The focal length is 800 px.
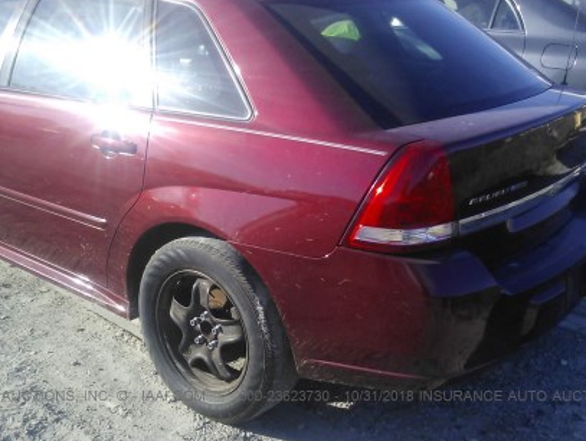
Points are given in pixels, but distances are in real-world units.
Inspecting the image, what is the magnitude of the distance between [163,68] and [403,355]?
4.85 feet

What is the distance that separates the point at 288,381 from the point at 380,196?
817 mm

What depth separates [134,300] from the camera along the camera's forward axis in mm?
3372

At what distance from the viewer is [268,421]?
3168mm

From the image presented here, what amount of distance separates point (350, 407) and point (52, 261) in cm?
153

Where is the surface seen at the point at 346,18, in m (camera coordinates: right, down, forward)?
(0.21, -0.82, 3.25)

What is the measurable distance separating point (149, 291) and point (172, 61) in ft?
3.06

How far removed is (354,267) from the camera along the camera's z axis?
2591mm

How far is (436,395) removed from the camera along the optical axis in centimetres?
332

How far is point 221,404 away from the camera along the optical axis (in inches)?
120

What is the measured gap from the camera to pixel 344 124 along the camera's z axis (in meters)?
2.70

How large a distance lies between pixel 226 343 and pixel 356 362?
1.82ft

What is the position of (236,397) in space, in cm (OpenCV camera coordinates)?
(-21, 66, 299)

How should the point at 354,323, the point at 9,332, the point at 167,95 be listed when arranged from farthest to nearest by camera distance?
1. the point at 9,332
2. the point at 167,95
3. the point at 354,323

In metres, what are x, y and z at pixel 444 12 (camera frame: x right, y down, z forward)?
(0.69, -0.96, 3.74)

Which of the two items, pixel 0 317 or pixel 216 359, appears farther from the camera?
pixel 0 317

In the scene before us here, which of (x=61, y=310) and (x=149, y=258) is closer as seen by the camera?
(x=149, y=258)

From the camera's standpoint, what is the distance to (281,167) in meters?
2.71

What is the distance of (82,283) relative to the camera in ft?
11.7

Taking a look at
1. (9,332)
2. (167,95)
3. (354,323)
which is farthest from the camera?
(9,332)

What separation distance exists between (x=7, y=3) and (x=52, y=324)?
1.62 metres

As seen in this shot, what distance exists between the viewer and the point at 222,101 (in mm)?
2977

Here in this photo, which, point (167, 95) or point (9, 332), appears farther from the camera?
point (9, 332)
